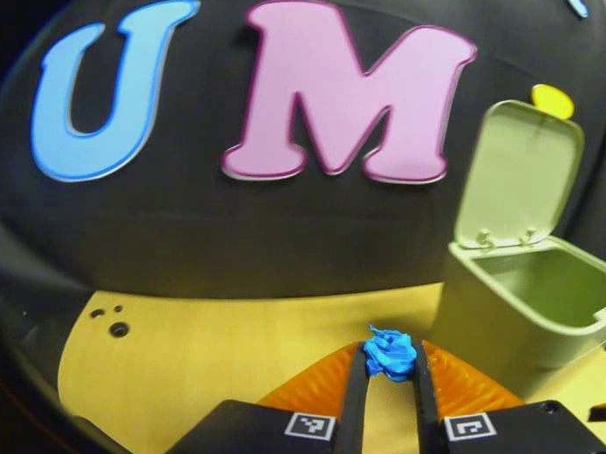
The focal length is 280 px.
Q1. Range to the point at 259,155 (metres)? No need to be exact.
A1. 0.40 metres.

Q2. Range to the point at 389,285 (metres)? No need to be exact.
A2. 0.59 metres.

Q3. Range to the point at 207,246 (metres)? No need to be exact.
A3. 0.50 metres.

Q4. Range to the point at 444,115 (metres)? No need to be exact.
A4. 0.37 metres.

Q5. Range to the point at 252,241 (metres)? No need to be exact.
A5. 0.50 metres.

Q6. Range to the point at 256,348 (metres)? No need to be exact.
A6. 0.49 metres.

